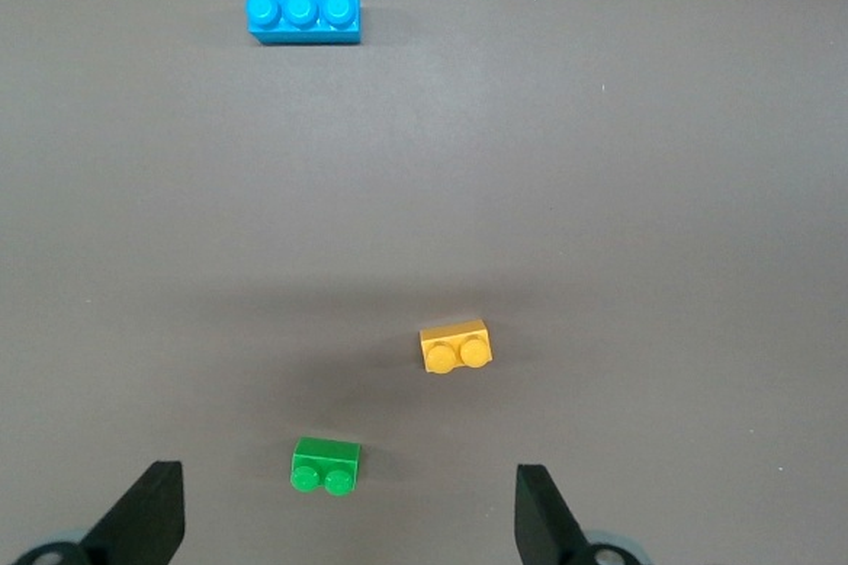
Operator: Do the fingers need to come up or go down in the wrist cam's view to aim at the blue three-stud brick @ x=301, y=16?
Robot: Up
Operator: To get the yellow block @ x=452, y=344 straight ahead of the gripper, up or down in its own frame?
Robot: Down
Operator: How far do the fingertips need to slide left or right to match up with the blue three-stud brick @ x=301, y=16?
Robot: 62 mm to the left
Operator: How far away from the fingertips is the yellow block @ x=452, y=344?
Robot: 353 mm
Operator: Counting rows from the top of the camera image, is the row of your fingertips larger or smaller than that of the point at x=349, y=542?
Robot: Smaller
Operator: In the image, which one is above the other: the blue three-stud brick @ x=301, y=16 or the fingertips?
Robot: The blue three-stud brick @ x=301, y=16
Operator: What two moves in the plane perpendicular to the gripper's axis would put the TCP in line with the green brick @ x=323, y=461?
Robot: 52 mm to the left, then 160 mm down
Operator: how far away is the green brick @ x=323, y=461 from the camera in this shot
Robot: 539 mm
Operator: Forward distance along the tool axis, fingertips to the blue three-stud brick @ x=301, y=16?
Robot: 321 mm
